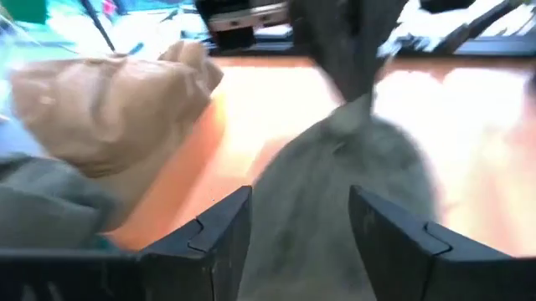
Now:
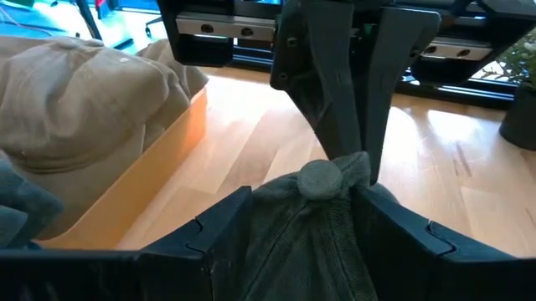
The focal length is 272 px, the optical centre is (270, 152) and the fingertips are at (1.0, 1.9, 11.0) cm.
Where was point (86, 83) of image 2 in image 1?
[121, 91]
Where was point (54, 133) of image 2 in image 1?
[102, 139]
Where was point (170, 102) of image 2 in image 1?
[194, 99]
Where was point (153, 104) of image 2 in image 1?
[181, 103]
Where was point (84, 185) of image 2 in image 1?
[133, 182]
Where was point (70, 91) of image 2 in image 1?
[109, 100]
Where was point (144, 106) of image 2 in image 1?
[173, 106]
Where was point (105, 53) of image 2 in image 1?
[131, 61]
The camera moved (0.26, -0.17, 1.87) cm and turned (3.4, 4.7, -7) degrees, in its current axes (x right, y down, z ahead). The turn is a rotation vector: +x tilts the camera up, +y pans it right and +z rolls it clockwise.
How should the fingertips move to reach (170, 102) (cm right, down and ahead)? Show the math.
In image 1: (194, 99)
Lens distortion: small
With the camera's turn undone = (194, 99) rotated by (-3.4, -4.7, 7) degrees = (177, 104)
Parallax in x = 177 − 170 = 7 px, too small to triangulate
Estimated depth ≈ 30.7 cm
Right of the camera = (x − centre x) × depth / focal length = (170 − 270) × 30.7 / 272 = -11.3 cm
Down from the camera = (y − centre y) × depth / focal length = (102 − 152) × 30.7 / 272 = -5.6 cm
From the fingertips = (right, down, depth) − fingertips = (-11.3, -5.6, 30.7) − (1.0, 1.9, 11.0) = (-12.3, -7.5, 19.7) cm
Between the fingers? no
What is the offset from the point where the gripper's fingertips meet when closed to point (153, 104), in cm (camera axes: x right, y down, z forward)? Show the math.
In image 1: (181, 103)
Lens distortion: small
With the camera's turn undone = (181, 103) rotated by (-3.4, -4.7, 7) degrees = (163, 106)
Parallax in x = 163 − 153 = 10 px
Pixels from centre = 163 − 270 = -107 px
Depth = (focal length × move right − pixels from centre × move ahead) / parallax = (272 × 0.26 − (-107) × 1.87) / 10 = (70.72 − (-200.09)) / 10 = 270.81 / 10 = 27.1 cm
Right of the camera = (x − centre x) × depth / focal length = (153 − 270) × 27.1 / 272 = -11.7 cm
Down from the camera = (y − centre y) × depth / focal length = (104 − 152) × 27.1 / 272 = -4.8 cm
From the fingertips = (right, down, depth) − fingertips = (-11.7, -4.8, 27.1) − (1.0, 1.9, 11.0) = (-12.7, -6.7, 16.1) cm
Between the fingers? no
